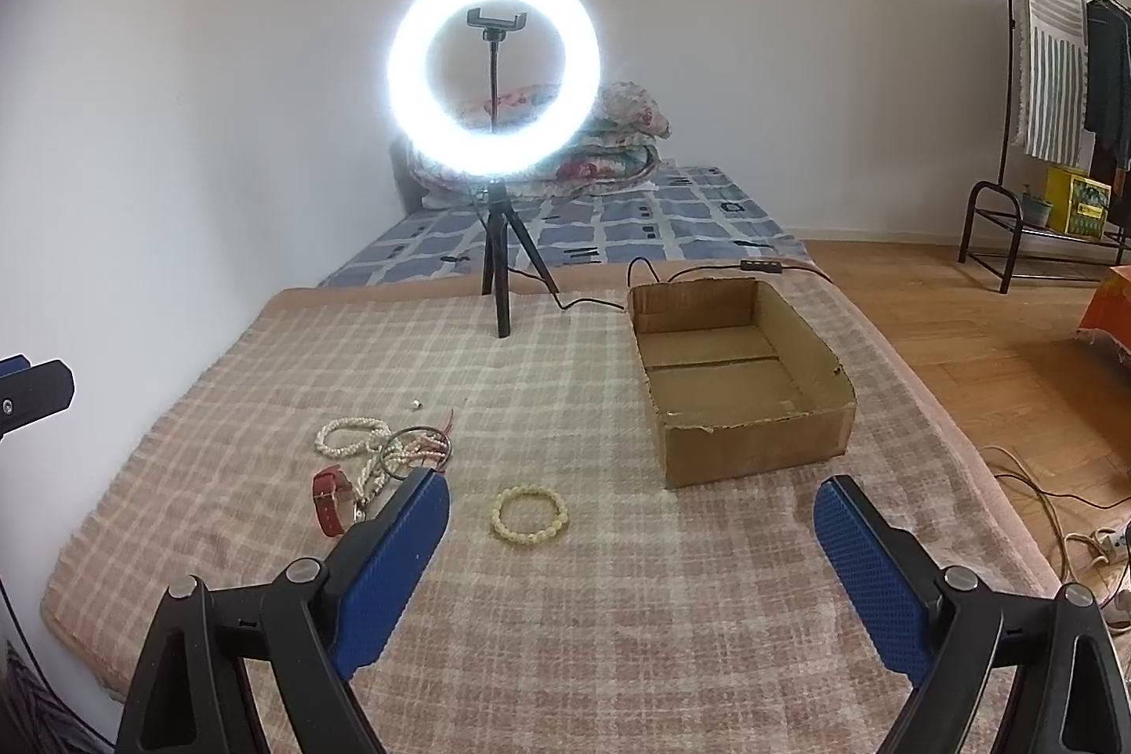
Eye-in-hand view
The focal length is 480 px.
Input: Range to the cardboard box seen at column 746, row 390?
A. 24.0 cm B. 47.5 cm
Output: B
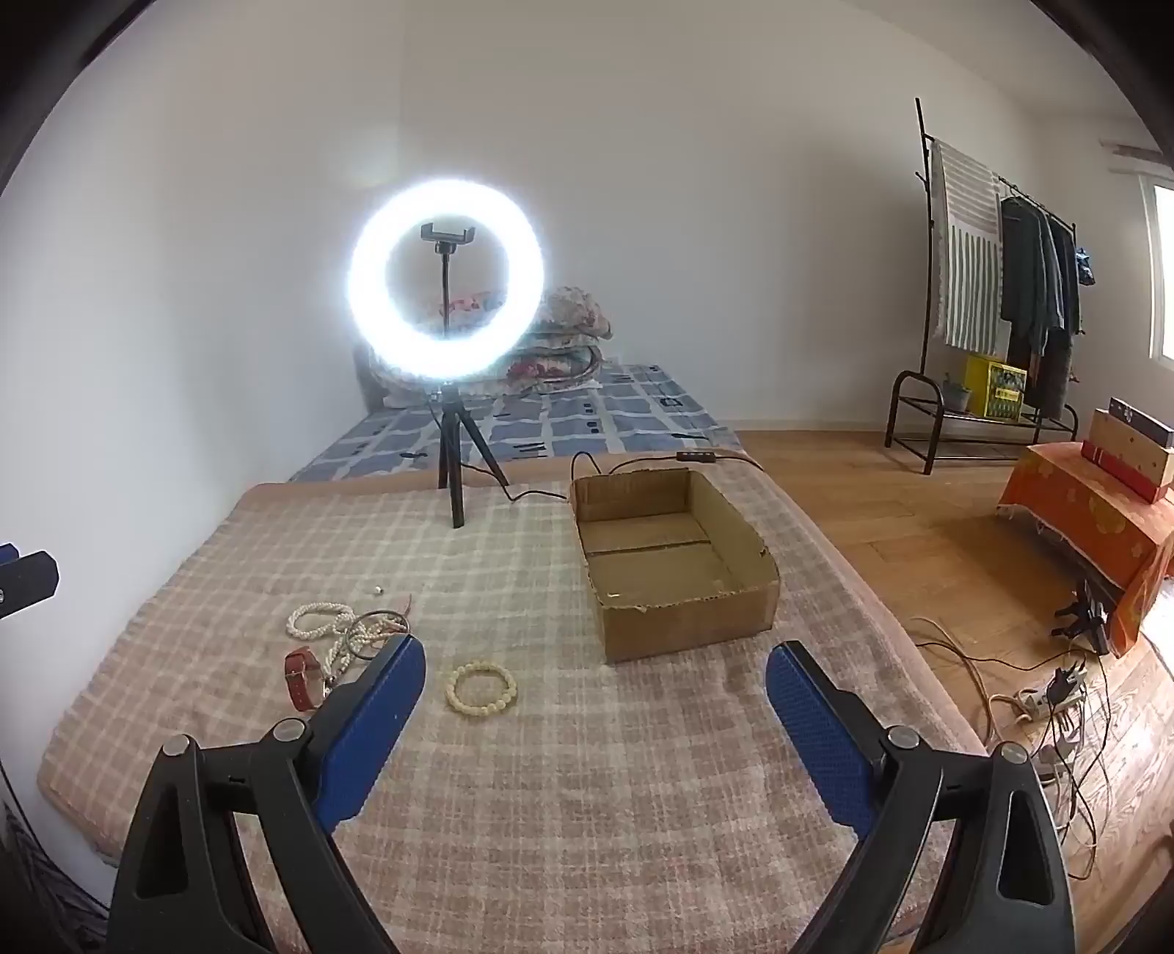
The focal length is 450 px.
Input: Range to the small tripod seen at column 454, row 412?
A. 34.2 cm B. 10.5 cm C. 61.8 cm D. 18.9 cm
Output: C
